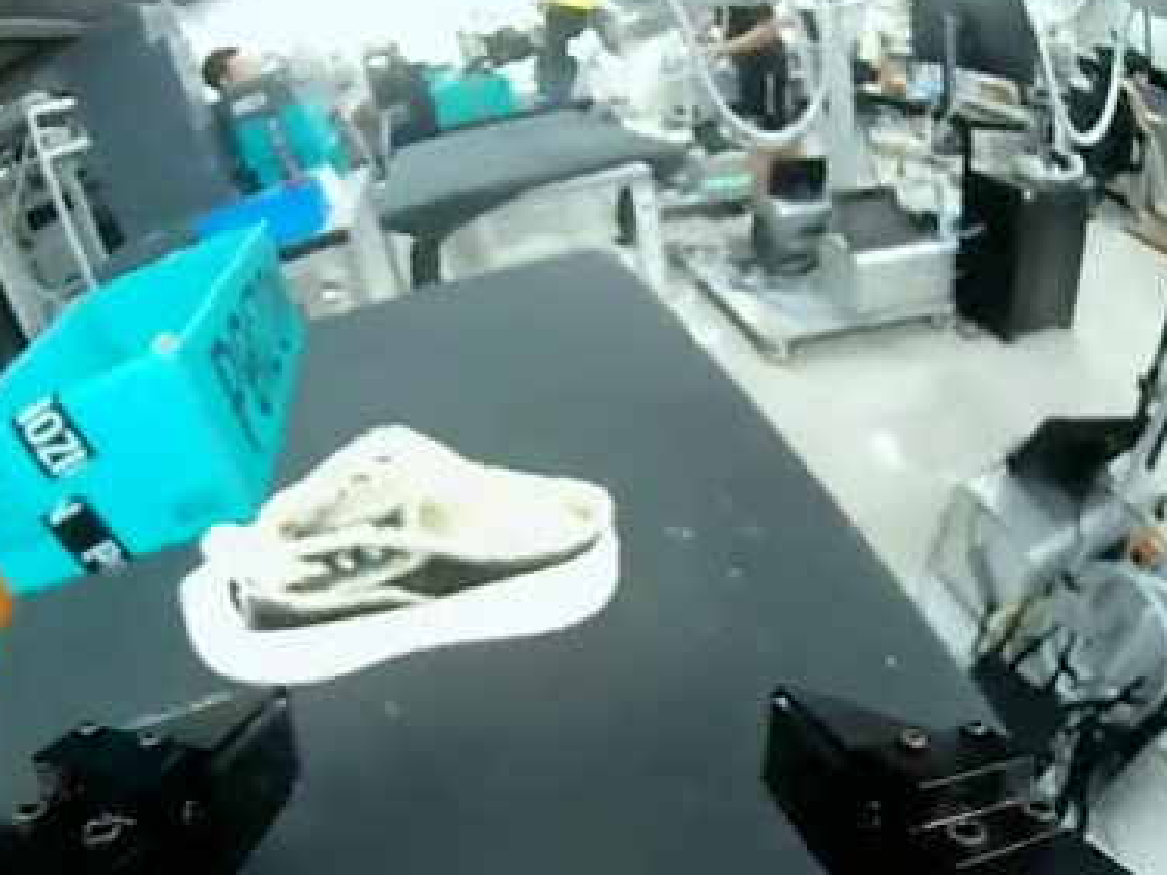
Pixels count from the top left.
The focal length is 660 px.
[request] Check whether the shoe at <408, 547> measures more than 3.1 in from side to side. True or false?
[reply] true
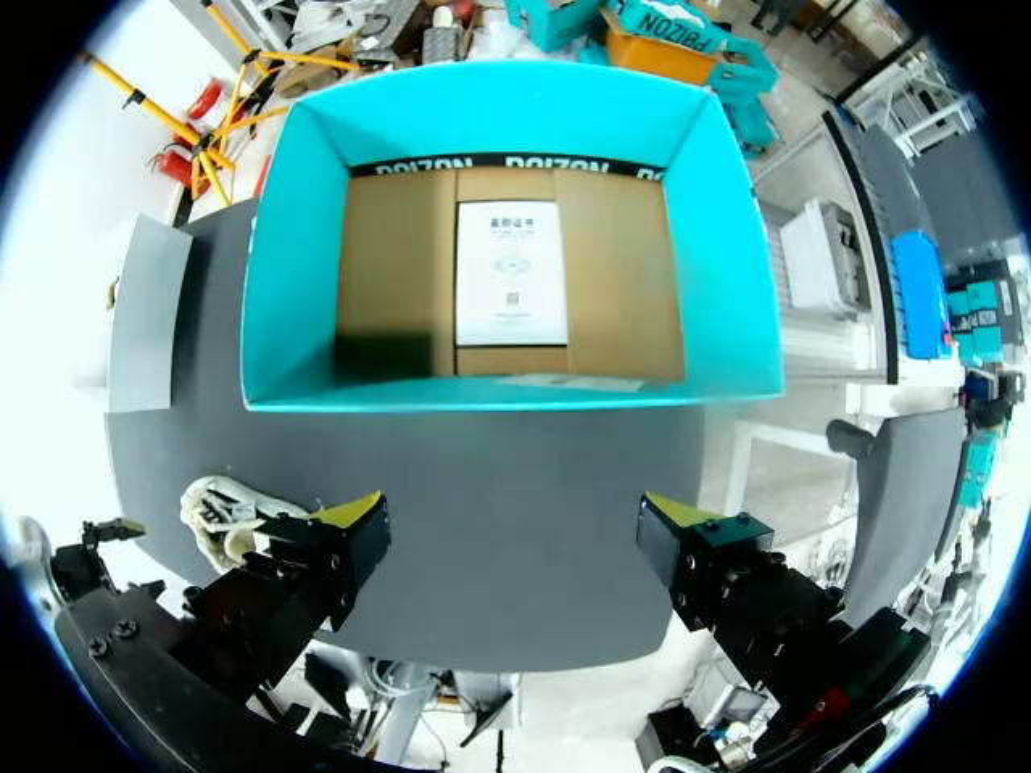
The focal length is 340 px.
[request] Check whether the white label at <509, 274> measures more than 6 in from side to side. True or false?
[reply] false
